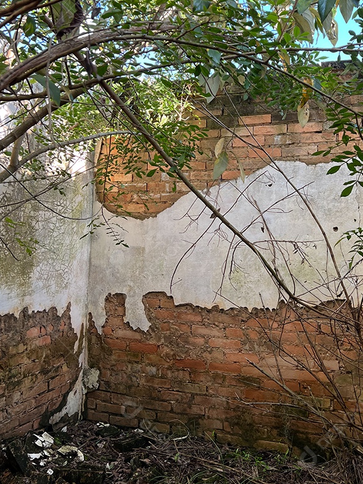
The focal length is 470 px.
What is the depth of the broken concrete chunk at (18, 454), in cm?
257.0
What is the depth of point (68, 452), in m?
2.883
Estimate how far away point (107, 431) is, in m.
3.244
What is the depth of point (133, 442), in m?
3.035
